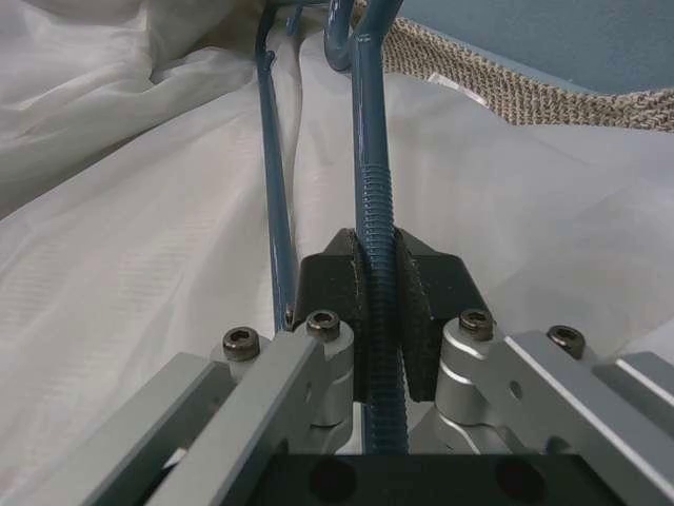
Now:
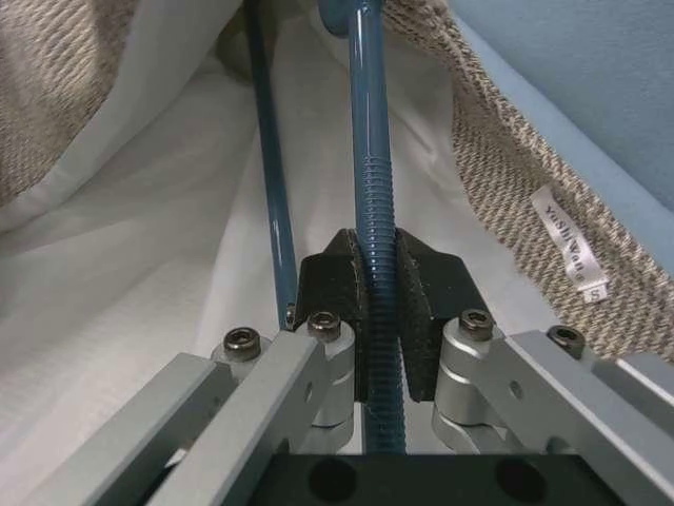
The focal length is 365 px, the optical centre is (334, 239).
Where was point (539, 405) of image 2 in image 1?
on the gripper
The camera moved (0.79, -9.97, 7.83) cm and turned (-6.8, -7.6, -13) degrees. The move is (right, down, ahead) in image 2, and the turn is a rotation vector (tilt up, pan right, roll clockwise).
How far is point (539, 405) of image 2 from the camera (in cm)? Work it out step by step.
In image 1: it moves with the camera, so can't triangulate
Depth by eye ≈ 8.2 cm
